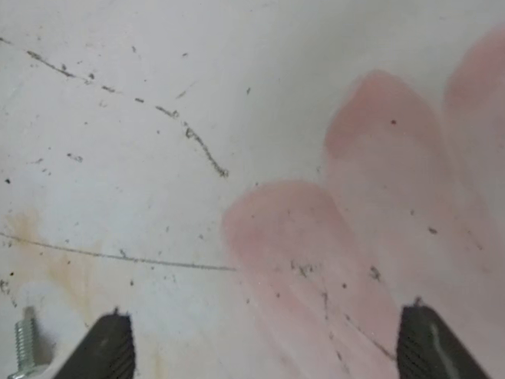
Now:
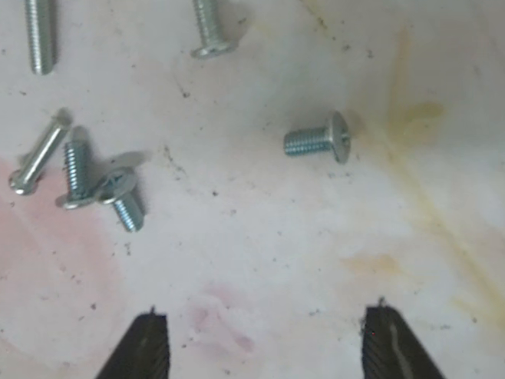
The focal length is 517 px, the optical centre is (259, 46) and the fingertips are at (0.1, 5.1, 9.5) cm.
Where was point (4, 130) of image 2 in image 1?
out of view
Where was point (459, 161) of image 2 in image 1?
out of view
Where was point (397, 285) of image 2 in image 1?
out of view
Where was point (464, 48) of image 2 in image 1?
[201, 368]
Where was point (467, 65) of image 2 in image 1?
out of view
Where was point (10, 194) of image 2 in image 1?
out of view
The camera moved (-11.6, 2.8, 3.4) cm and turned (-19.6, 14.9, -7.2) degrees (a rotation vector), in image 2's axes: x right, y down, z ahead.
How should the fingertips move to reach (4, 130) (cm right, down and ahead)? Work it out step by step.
Same point in image 1: out of view, so can't triangulate
Depth by eye ≈ 15.0 cm
Right of the camera = (x - centre x) × depth / focal length = (4 - 259) × 15.0 / 517 = -7.4 cm
Down from the camera = (y - centre y) × depth / focal length = (130 - 46) × 15.0 / 517 = 2.4 cm
Offset = (right, down, depth) - fingertips = (-7.4, 2.4, 15.0) - (0.1, 5.1, 9.5) = (-7.5, -2.7, 5.5) cm
Would closing now pinch that exact spot? no
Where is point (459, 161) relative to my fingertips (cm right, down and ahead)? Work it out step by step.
Same point in image 1: out of view, so can't triangulate
Depth by eye ≈ 13.3 cm
Right of the camera ≈ 5.1 cm
Down from the camera ≈ 2.8 cm
Offset = (right, down, depth) - fingertips = (5.1, 2.8, 13.3) - (0.1, 5.1, 9.5) = (5.0, -2.3, 3.8) cm
Would closing now pinch that exact spot? no
